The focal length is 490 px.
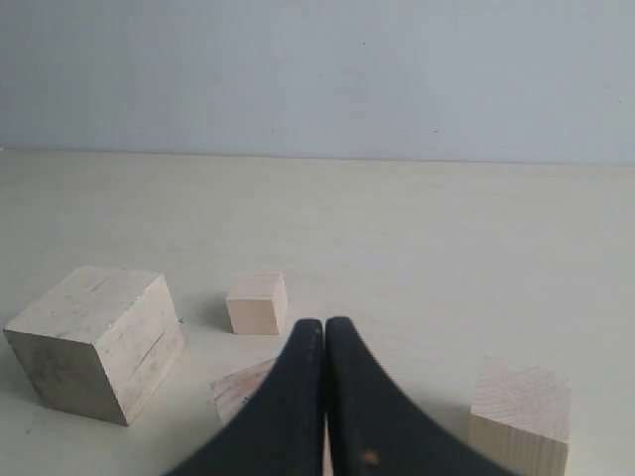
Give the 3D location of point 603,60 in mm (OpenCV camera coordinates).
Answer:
(334, -183, 573)

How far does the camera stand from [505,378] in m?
0.28

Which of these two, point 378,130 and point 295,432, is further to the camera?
point 378,130

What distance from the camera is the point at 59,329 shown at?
0.33 metres

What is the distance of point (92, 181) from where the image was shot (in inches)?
30.32

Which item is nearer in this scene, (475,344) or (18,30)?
(475,344)

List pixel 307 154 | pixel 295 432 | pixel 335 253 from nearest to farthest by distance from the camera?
pixel 295 432
pixel 335 253
pixel 307 154

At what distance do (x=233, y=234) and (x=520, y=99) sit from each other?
15.57 inches

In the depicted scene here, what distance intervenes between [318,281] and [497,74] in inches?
14.11

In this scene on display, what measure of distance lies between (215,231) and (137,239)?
95mm

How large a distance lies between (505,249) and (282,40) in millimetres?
413

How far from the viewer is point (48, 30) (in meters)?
0.80

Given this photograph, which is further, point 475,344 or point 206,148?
point 206,148

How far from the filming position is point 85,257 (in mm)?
564

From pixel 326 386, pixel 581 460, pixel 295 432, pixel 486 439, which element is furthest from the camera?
pixel 581 460

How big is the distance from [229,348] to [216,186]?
340 millimetres

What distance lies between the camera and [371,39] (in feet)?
2.11

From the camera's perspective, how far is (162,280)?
14.69 inches

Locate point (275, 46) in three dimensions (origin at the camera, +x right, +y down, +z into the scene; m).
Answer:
(-0.057, -0.243, 0.691)

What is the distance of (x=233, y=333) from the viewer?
421mm

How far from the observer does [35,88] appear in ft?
2.85

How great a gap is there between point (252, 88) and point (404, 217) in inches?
12.78

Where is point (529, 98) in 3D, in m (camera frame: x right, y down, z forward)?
(0.268, -0.151, 0.619)
